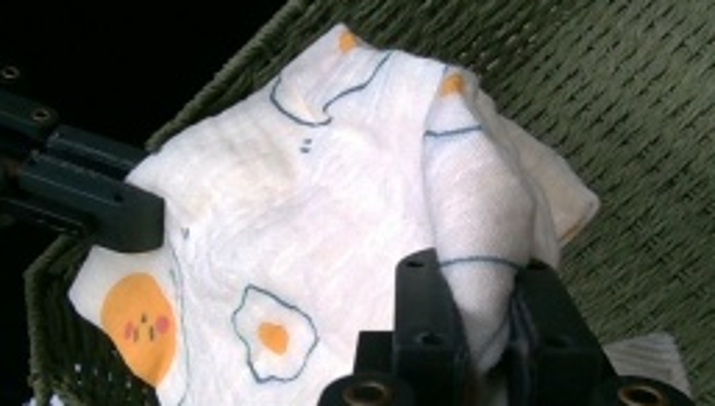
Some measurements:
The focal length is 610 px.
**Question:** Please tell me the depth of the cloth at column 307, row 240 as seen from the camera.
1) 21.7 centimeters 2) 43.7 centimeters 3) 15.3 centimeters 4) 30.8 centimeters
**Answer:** 3)

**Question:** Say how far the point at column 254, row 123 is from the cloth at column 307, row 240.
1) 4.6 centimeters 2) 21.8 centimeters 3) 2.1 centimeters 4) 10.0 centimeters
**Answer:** 1)

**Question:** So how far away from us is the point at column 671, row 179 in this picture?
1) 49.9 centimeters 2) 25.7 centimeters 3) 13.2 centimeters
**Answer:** 2)

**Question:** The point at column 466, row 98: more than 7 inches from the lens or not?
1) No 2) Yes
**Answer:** 1)

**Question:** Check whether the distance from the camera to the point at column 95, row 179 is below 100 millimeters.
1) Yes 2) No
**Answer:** 2)

